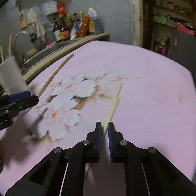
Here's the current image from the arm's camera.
**Question:** Which has the larger distance to the camera, the surface at (134, 120) or the pink flowered tablecloth at (149, 90)? Answer in a sentence.
**Answer:** The pink flowered tablecloth at (149, 90) is farther.

**Question:** Which has the larger distance to the camera, the surface at (68, 71) or the surface at (95, 106)? Answer in a sentence.
**Answer:** The surface at (68, 71) is farther.

**Question:** Which has the larger distance to the camera, the surface at (103, 76) or the surface at (163, 106)? Answer in a sentence.
**Answer:** The surface at (103, 76) is farther.

**Question:** Which has the larger distance to the camera, the pale chopstick at (114, 102) or the surface at (110, 54)? Answer in a sentence.
**Answer:** The surface at (110, 54) is farther.

